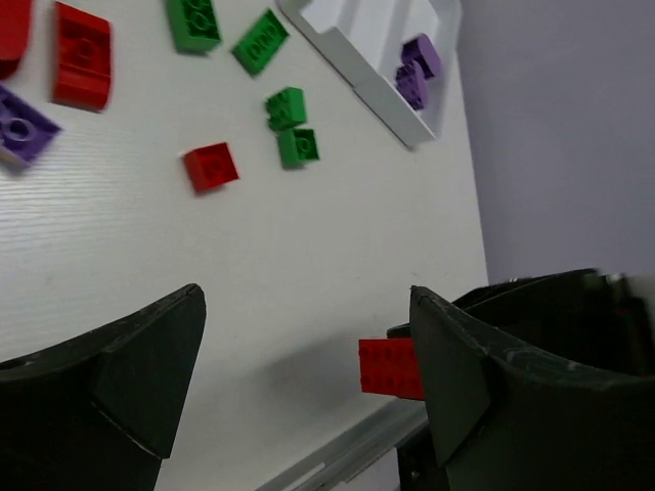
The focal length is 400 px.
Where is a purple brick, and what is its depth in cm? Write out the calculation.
Position in the image: (420, 50)
Endpoints: (411, 40), (430, 78)
Apparent span = √((430 − 411)² + (78 − 40)²) = 42 px
True span ≈ 5.7 cm
Distance = focal length × true span ÷ apparent span = 400 × 5.7 ÷ 42 = 54.3 cm
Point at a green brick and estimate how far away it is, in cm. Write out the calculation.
Position in the image: (260, 43)
Endpoints: (248, 30), (273, 54)
Apparent span = √((273 − 248)² + (54 − 30)²) = 35 px
True span ≈ 3.0 cm
Distance = focal length × true span ÷ apparent span = 400 × 3.0 ÷ 35 = 34.3 cm
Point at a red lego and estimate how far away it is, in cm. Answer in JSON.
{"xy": [83, 35], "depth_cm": 25.5}
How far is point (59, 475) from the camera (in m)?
0.07
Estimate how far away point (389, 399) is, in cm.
48.5
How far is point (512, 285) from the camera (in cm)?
24.2
